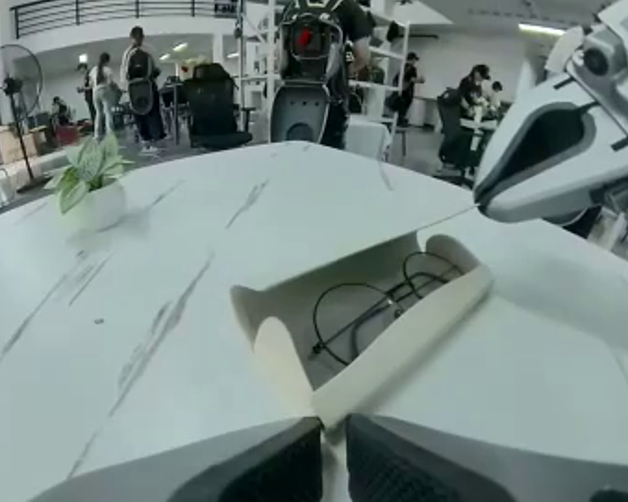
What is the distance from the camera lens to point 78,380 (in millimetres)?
116

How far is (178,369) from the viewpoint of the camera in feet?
0.422

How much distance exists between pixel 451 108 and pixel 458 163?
2.098 ft

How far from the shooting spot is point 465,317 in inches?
6.43

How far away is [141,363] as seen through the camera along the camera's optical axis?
0.130 m

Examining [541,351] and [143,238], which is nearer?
[541,351]

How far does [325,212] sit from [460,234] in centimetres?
14.5

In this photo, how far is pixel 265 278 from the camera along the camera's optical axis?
19.5 cm

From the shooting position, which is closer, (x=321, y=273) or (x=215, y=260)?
(x=321, y=273)

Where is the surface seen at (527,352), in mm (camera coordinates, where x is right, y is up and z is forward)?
(130, -60, 136)

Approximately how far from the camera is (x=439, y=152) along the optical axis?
9.342 ft

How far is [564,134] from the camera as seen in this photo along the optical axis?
0.142m

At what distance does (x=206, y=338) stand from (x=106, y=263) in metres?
0.137

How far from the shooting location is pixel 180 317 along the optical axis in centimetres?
16.1

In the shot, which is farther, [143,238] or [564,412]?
[143,238]

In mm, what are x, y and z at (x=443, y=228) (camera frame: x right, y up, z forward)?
(137, 26, 280)

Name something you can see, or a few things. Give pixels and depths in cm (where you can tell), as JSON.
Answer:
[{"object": "lid", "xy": [404, 339], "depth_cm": 13.7}, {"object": "glasses", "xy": [364, 310]}]

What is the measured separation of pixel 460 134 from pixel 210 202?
321.2cm
